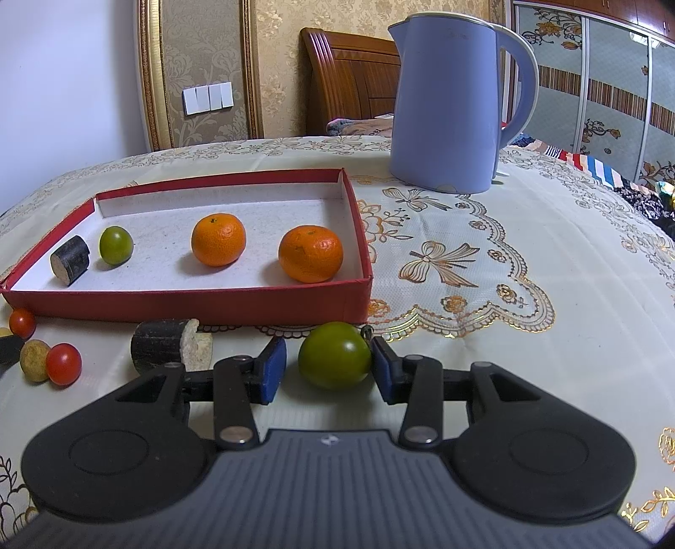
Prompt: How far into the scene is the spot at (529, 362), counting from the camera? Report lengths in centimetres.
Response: 15.1

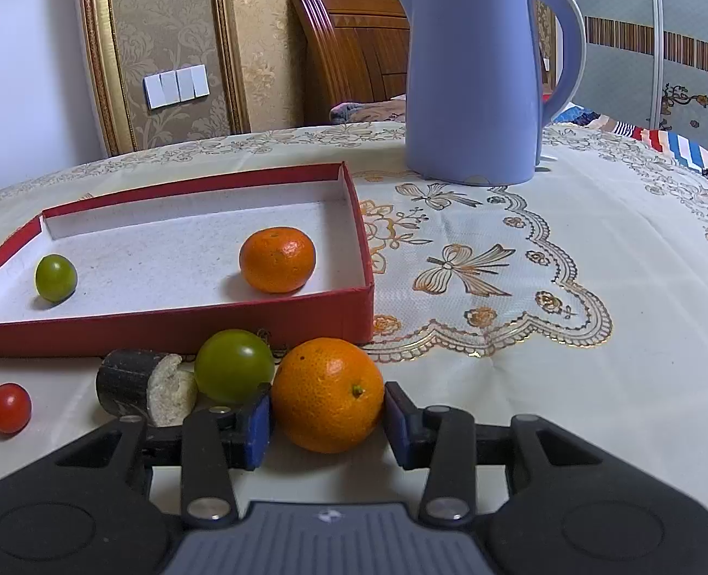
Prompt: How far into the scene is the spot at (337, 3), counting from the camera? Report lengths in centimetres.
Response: 110.3

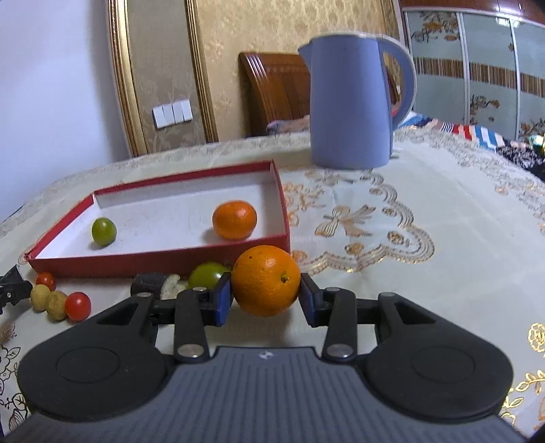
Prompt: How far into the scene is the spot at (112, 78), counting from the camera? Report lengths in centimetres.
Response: 82.3

